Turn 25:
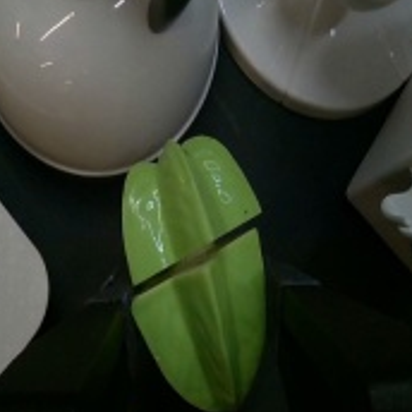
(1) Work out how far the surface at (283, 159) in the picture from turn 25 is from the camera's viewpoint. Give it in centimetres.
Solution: 18.8
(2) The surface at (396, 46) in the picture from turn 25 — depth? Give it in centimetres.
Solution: 19.6
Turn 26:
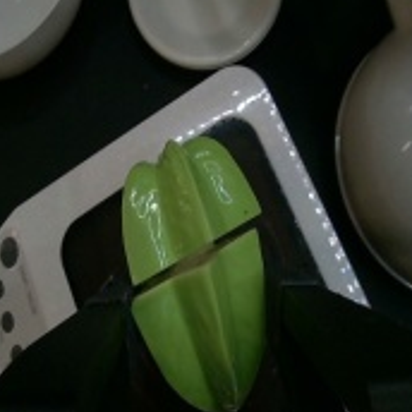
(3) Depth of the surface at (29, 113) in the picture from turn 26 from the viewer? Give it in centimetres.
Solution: 24.2
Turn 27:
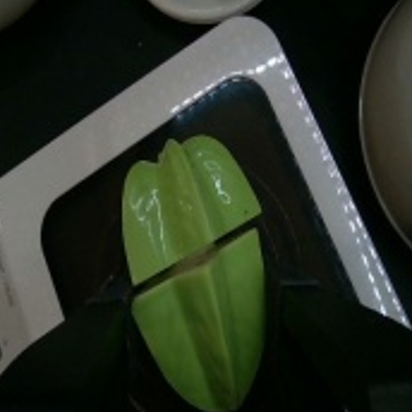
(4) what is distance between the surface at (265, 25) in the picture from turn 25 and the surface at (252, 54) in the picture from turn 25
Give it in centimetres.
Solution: 1.3
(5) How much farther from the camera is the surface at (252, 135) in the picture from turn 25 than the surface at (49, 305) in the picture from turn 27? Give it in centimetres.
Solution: 2.7
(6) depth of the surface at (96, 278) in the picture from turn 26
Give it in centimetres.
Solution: 19.0
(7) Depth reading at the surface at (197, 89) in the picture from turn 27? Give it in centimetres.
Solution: 17.4
